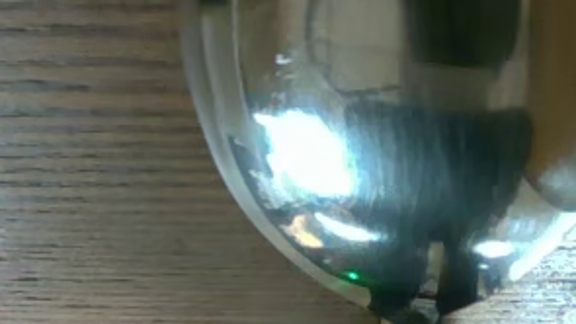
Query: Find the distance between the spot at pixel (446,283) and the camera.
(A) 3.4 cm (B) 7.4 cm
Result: (B) 7.4 cm
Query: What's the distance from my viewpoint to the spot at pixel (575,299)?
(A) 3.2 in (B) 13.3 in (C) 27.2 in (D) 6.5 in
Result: (A) 3.2 in
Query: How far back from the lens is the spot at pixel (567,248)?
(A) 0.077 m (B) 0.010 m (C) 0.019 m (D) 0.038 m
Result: (A) 0.077 m
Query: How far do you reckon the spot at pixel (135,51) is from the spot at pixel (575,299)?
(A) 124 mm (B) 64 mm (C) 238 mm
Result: (B) 64 mm
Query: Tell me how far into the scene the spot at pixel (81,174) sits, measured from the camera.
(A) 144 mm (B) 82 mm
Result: (B) 82 mm
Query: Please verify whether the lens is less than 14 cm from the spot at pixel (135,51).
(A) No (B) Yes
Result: (B) Yes
